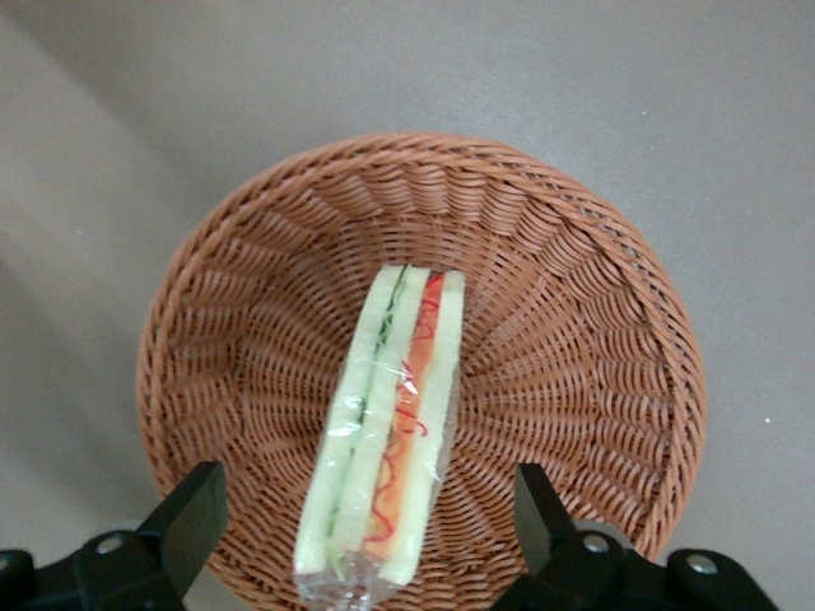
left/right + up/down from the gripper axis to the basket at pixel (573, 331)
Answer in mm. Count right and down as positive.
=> [104, -22]
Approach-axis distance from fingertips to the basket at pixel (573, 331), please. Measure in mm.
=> 118
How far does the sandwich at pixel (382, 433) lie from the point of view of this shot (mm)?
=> 209
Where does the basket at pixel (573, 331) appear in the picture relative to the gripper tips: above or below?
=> above
